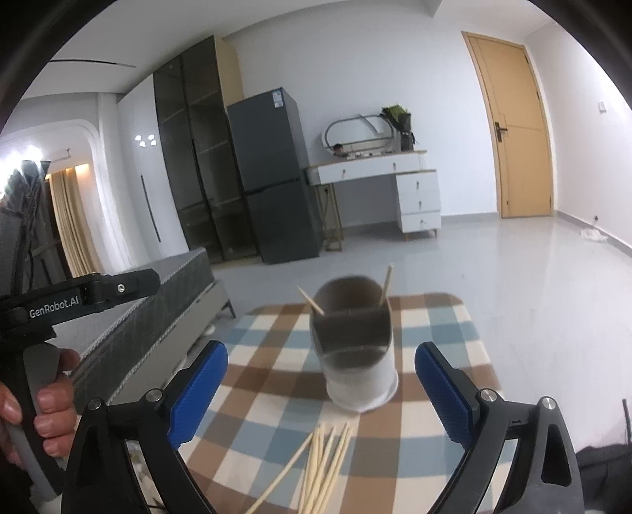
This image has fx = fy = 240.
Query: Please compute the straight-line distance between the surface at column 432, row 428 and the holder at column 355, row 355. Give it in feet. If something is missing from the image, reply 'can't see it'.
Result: 0.5
